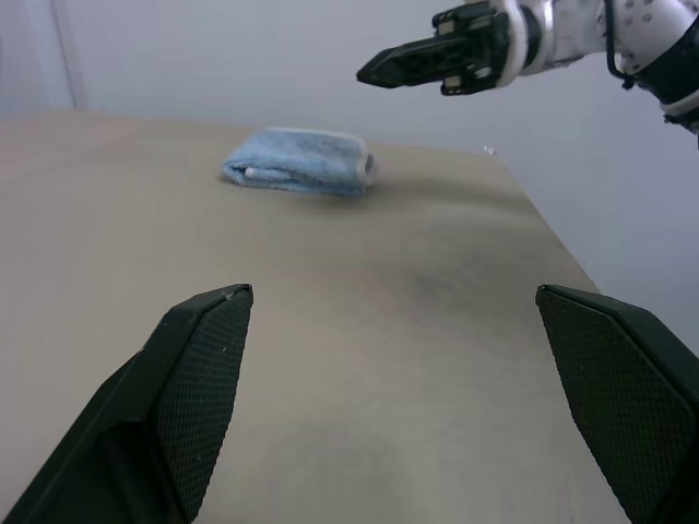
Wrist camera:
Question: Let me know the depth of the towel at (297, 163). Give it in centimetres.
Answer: 44.6

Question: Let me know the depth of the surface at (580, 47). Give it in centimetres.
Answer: 32.8

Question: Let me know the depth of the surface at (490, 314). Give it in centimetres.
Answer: 29.2

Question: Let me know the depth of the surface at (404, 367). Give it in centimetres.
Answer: 23.7

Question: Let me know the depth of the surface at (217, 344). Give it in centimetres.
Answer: 8.1

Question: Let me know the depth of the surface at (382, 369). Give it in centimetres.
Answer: 23.4

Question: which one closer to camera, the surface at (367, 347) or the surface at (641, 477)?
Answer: surface at (641, 477)

